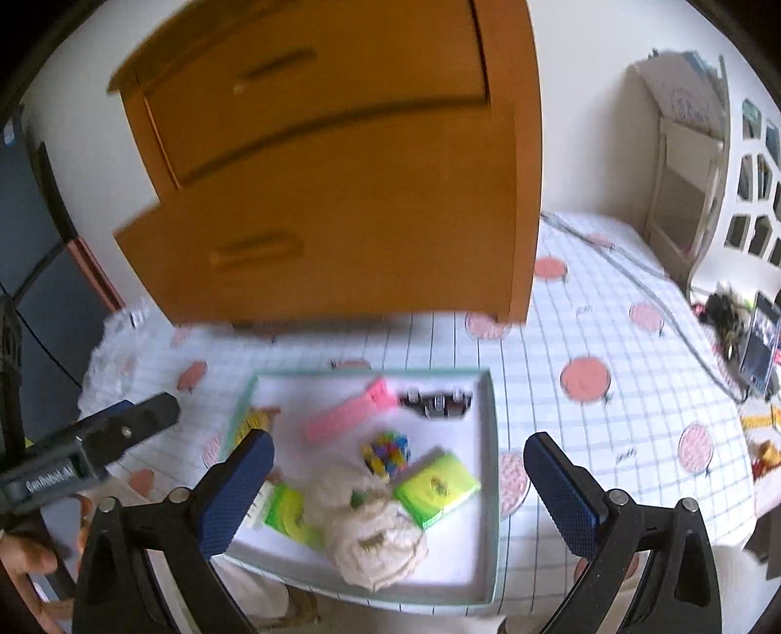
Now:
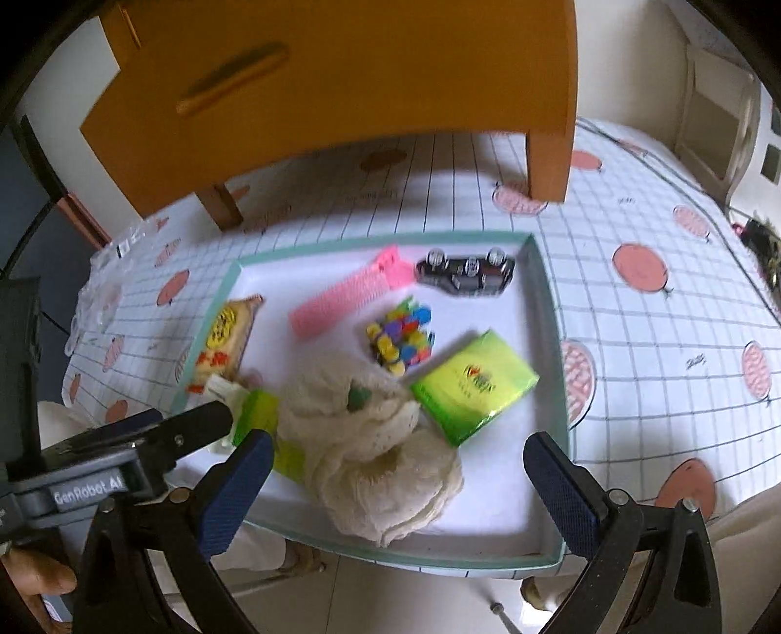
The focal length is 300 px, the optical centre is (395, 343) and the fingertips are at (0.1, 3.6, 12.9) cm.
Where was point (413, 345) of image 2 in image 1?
[395, 462]
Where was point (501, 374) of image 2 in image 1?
[454, 484]
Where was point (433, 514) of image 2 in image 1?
[407, 571]
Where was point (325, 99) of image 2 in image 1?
[332, 285]
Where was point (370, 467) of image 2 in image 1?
[366, 541]
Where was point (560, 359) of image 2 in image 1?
[498, 471]
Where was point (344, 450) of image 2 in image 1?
[349, 531]
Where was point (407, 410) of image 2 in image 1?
[391, 505]
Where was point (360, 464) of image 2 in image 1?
[359, 539]
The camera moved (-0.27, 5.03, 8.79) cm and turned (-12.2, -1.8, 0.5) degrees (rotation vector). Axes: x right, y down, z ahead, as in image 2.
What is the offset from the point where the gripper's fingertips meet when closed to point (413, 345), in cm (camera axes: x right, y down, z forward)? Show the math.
Same point in image 1: (395, 462)
Lens distortion: too large to triangulate
Depth by eye ~ 18.7 cm
Right of the camera = (x - centre x) * depth / focal length = (413 - 395) * 18.7 / 300 = 1.1 cm
Down from the camera = (y - centre y) * depth / focal length = (345 - 343) * 18.7 / 300 = 0.1 cm
Offset = (right, down, depth) - fingertips = (1.1, 0.1, 18.7) - (0.1, 3.6, 12.9) = (1.0, -3.5, 5.8) cm
Between the fingers? no
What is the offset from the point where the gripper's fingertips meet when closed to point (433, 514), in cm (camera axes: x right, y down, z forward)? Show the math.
Same point in image 1: (407, 571)
Lens distortion: too large to triangulate
Depth by eye ~ 14.6 cm
Right of the camera ~ 2.1 cm
Down from the camera ~ 9.4 cm
Offset = (right, down, depth) - fingertips = (2.1, 9.4, 14.6) - (0.1, 3.6, 12.9) = (2.0, 5.8, 1.7) cm
Between the fingers? no
